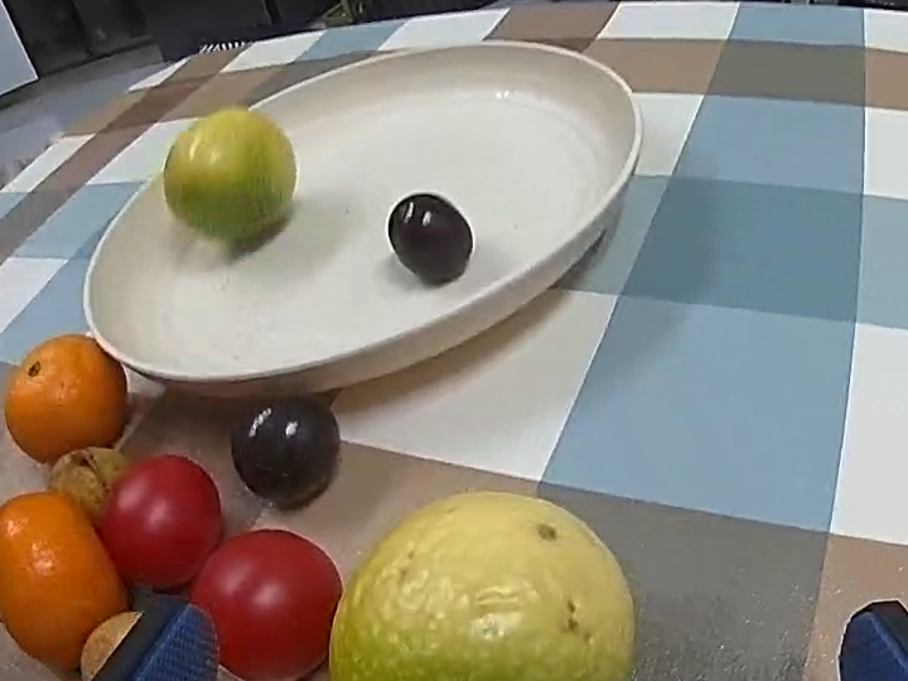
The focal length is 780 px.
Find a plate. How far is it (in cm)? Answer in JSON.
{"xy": [529, 138], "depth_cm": 27.7}
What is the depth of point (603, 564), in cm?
11.6
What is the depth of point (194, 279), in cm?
26.4
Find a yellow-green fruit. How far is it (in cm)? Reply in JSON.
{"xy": [479, 643], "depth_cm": 10.1}
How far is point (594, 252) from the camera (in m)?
0.231
